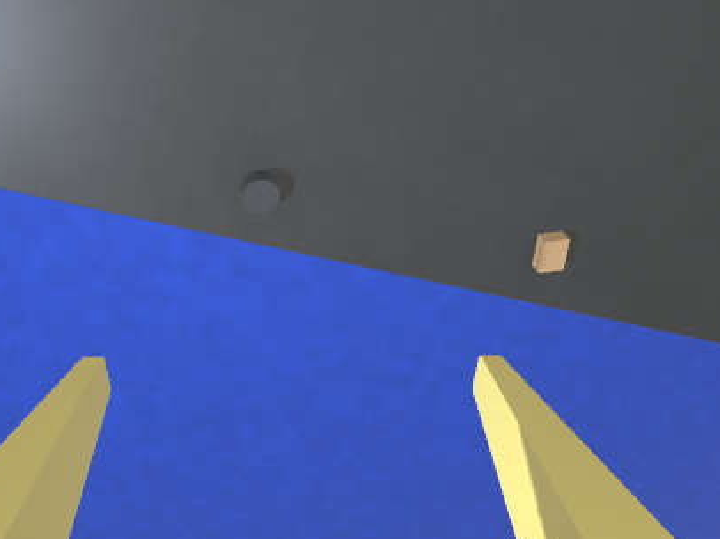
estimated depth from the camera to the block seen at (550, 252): 54cm
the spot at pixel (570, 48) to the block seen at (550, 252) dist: 17cm
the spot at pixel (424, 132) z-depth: 47cm
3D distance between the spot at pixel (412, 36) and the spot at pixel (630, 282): 33cm
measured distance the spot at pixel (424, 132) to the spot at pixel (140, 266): 102cm
